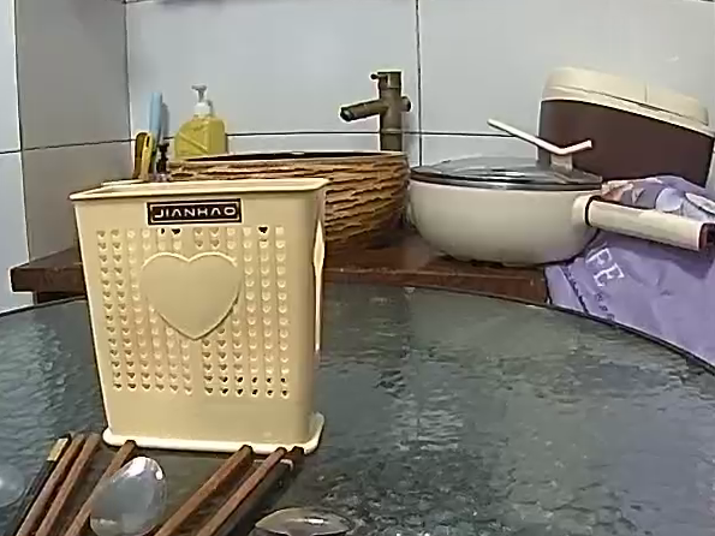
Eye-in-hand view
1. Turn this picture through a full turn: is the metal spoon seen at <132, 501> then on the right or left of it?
left
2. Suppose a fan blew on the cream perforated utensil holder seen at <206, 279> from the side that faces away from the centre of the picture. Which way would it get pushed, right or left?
right
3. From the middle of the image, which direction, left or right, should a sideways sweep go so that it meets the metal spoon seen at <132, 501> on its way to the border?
left
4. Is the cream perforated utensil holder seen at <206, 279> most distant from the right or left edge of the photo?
right
